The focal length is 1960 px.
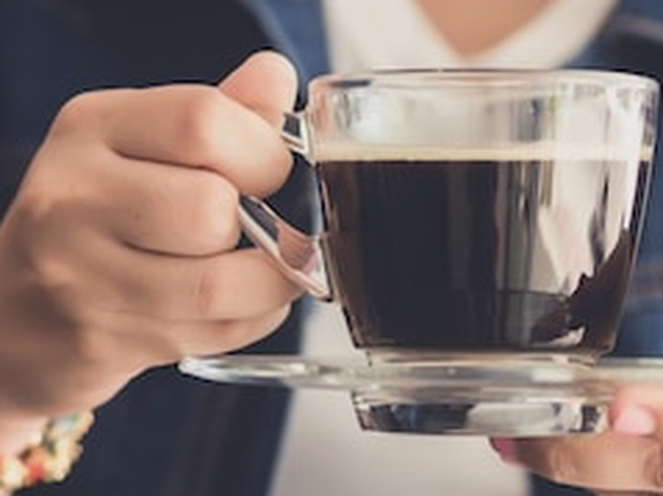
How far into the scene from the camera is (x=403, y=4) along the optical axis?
108cm

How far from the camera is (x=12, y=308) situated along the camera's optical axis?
28.8 inches

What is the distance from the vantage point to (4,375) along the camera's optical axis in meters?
0.76

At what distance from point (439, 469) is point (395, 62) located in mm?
224

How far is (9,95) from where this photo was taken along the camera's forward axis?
1138 millimetres

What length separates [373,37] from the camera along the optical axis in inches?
42.4

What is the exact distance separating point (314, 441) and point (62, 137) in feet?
1.30

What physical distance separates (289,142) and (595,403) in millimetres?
144

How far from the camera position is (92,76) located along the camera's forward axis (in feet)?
3.70

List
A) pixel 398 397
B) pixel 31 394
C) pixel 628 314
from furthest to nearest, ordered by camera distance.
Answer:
1. pixel 628 314
2. pixel 31 394
3. pixel 398 397

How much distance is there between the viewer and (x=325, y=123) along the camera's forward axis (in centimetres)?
68

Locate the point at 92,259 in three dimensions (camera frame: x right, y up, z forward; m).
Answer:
(-0.08, 0.00, 0.68)

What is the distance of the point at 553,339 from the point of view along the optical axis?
27.2 inches

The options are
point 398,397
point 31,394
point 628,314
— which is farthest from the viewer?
point 628,314

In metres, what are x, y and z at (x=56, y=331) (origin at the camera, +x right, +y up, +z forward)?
(-0.10, -0.03, 0.72)

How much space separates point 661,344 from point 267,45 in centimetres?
27

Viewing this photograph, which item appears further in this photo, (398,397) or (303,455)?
(303,455)

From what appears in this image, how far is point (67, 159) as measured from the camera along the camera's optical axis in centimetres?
68

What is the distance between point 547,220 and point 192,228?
12 cm

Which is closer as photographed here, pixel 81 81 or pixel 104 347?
pixel 104 347

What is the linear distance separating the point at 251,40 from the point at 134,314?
419 mm

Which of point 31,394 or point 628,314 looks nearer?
point 31,394

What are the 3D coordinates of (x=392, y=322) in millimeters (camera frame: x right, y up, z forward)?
(21, -26, 693)
